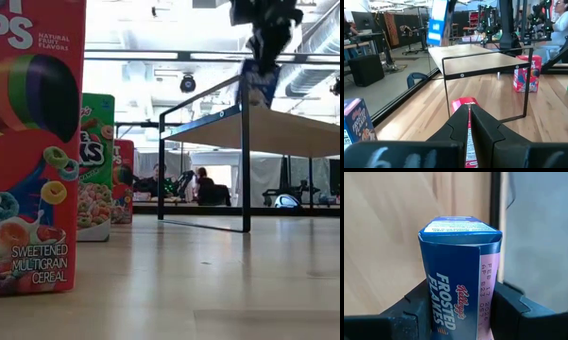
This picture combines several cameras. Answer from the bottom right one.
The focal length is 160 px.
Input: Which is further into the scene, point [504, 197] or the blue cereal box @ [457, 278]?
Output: That would be point [504, 197].
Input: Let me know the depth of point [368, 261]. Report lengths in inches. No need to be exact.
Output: I'd say 8 inches.
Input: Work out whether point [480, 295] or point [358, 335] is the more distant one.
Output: Farther: point [480, 295]
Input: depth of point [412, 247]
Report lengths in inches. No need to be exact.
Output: 9 inches.
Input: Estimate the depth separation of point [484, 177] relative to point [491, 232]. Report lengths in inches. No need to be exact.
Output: Around 12 inches deeper.
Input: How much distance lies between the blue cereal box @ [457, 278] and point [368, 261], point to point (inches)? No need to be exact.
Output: They're about 7 inches apart.
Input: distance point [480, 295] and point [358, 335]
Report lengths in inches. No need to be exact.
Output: roughly 2 inches
